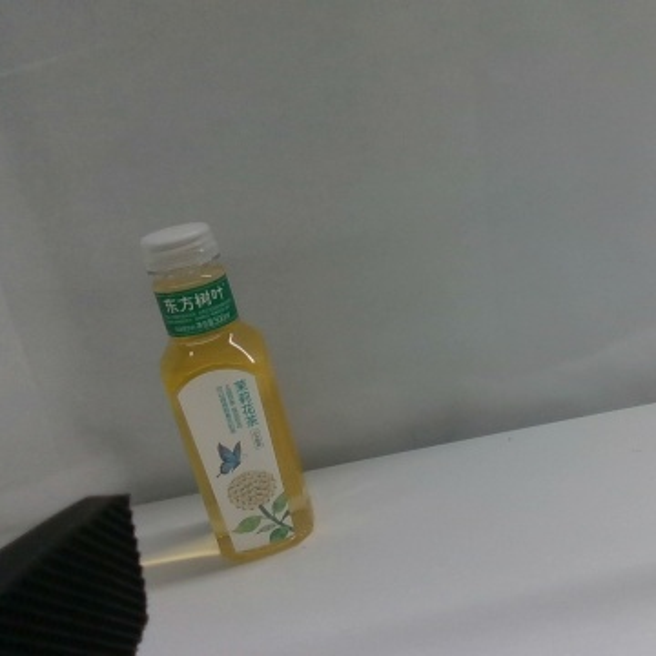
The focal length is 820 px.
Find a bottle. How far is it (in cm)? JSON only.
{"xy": [215, 363], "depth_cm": 48.1}
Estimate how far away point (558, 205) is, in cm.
59.3
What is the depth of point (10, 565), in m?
0.086
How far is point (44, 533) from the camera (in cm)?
9.5
